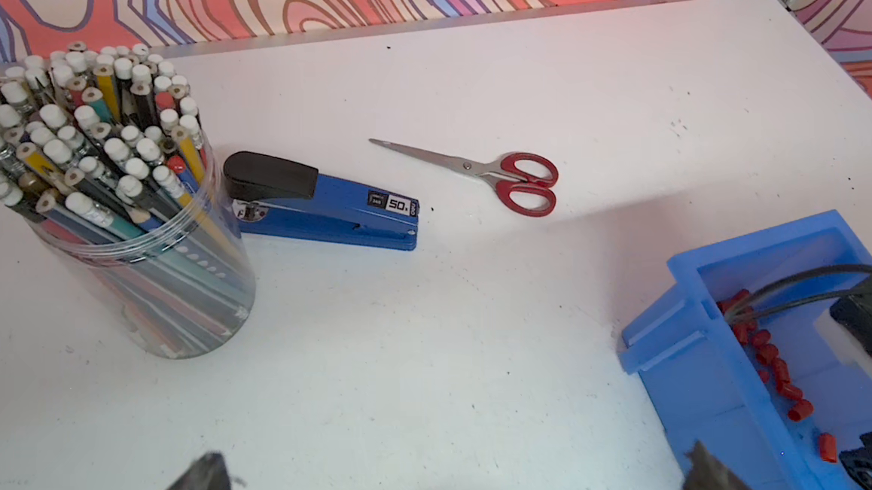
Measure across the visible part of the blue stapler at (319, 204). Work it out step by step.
True size ≈ 5.3 cm
Edge pixels: (315, 240), (323, 175)
Size in pixels = sqrt((323 - 315)^2 + (240 - 175)^2) = 65 px
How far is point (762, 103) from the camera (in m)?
0.610
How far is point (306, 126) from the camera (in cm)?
46.9
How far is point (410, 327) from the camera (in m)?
0.385
